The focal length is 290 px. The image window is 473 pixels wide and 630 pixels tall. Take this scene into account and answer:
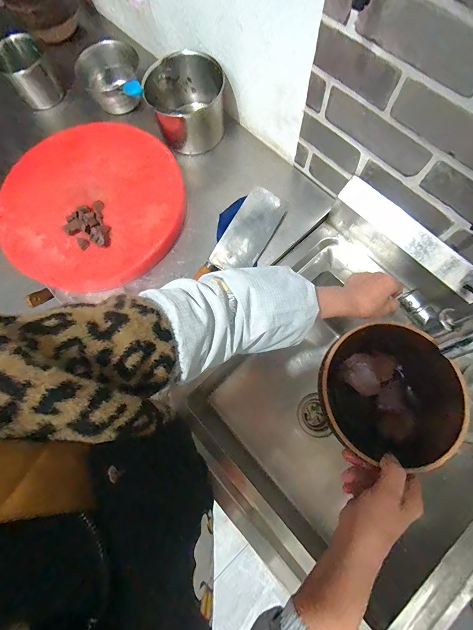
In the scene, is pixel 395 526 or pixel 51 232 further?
pixel 51 232

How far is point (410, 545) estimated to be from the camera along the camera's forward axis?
1.735ft

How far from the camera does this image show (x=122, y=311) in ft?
0.79

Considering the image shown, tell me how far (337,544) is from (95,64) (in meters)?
1.03

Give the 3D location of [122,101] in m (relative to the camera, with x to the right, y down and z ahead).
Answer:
(-0.268, -0.504, 0.676)

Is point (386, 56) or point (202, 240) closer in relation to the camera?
point (386, 56)

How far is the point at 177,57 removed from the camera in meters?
0.61

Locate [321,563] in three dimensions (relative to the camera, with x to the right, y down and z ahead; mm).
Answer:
(93, 271, 312)

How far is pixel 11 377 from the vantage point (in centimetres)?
15.5

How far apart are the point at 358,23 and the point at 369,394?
0.50 metres

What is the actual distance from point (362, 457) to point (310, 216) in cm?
48.9

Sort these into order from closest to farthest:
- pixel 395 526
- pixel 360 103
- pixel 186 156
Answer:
1. pixel 395 526
2. pixel 360 103
3. pixel 186 156

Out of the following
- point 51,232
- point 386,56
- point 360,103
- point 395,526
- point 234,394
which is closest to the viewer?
point 395,526

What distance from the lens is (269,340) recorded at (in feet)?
1.15

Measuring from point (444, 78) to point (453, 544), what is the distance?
0.69 metres

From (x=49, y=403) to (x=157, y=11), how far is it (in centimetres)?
85.3

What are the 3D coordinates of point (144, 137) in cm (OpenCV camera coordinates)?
(-20.5, -39.7, 64.2)

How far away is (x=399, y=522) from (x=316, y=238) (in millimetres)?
512

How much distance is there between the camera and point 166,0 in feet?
1.95

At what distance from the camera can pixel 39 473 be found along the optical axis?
0.540 feet

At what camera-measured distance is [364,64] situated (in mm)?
404

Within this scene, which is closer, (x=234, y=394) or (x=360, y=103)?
(x=360, y=103)

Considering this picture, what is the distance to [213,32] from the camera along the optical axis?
568 millimetres
